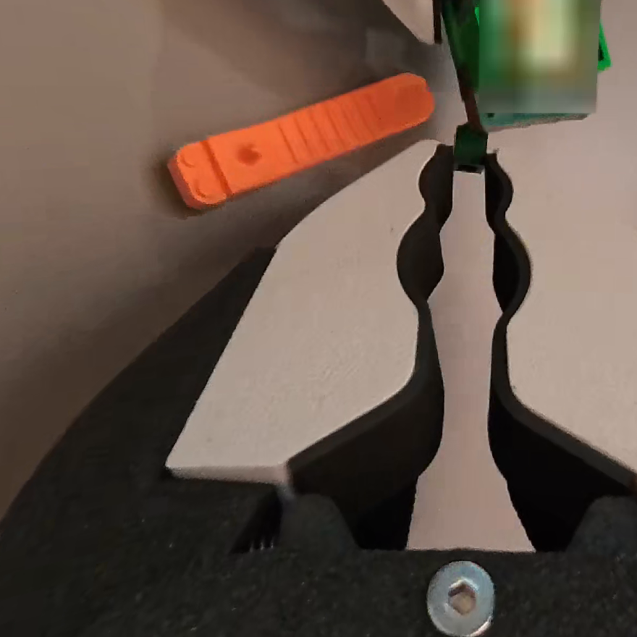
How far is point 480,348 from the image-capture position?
6.85 inches

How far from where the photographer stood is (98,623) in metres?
0.064

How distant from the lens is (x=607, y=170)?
173mm

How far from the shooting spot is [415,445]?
0.248 feet

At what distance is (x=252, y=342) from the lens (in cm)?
8.5

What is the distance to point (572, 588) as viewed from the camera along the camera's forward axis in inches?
2.04

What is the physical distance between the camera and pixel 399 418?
73 millimetres

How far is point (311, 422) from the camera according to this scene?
74 millimetres
